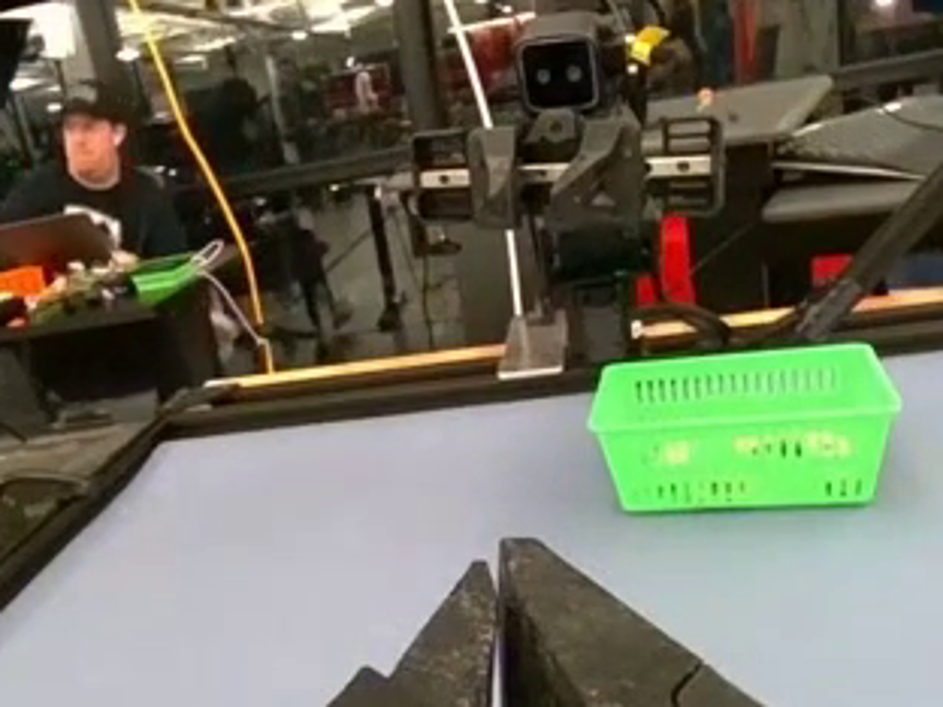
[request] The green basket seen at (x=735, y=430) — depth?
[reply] 0.499 metres.
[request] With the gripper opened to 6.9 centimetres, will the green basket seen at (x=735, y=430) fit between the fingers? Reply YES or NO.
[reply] NO.
